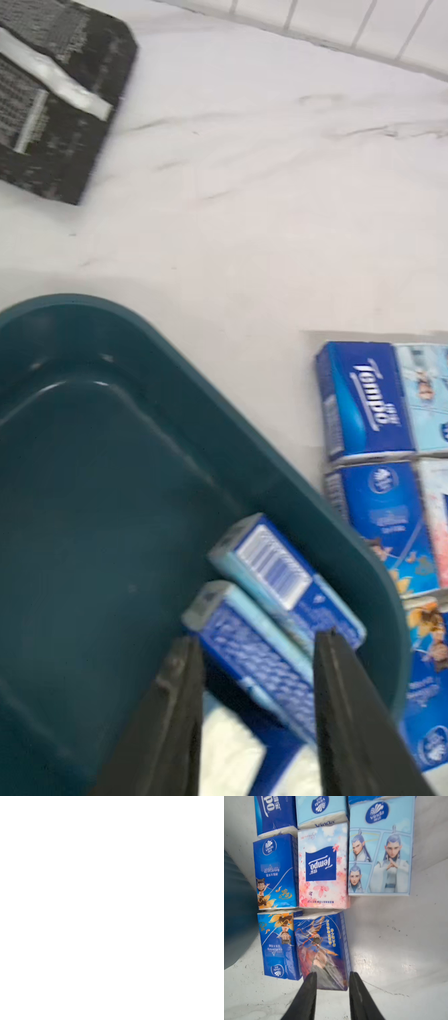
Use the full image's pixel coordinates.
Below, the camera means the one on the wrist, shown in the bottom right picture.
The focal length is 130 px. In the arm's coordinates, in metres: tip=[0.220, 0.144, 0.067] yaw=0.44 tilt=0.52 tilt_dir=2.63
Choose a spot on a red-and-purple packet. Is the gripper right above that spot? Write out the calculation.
Red-and-purple packet: at (321, 947)
Where the gripper would land: (342, 962)
Error right in the image ≈ -0.022 m
Error up in the image ≈ 0.012 m
Image right, in the arm's axes = (cos(yaw), sin(yaw)) = (cos(0.44), sin(0.44)) = (0.905, 0.426)
Image up, in the arm's axes = (-sin(yaw), cos(yaw)) = (-0.426, 0.905)
Move = error right * image right + error up * image up = -0.022 * (0.905, 0.426) + 0.012 * (-0.426, 0.905) = (-0.025, 0.001) m
New position = tip + move = (0.220, 0.144) + (-0.025, 0.001) = (0.195, 0.145) m
Length of the move = sqrt((-0.025)^2 + 0.001^2) = 0.025 m
Lined up (within 0.02 m)? 0.025 >= 0.02, so no
